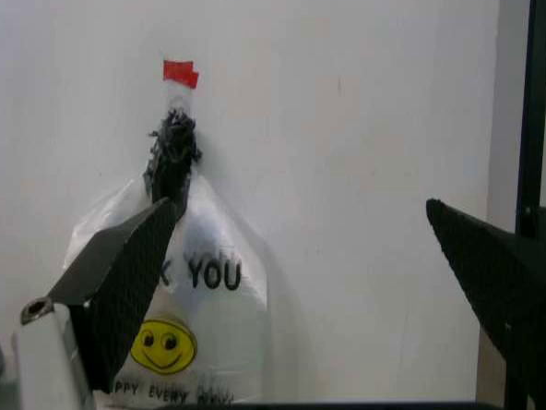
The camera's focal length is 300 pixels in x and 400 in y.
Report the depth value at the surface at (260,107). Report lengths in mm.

Close to 478 millimetres.

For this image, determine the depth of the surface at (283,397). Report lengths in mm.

Close to 466 millimetres.

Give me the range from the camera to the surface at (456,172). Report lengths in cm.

45.7 centimetres, roughly.

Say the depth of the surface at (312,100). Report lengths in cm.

About 47.2 centimetres.

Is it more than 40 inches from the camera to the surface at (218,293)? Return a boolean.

False

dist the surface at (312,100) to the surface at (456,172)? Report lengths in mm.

Estimated: 234 millimetres.

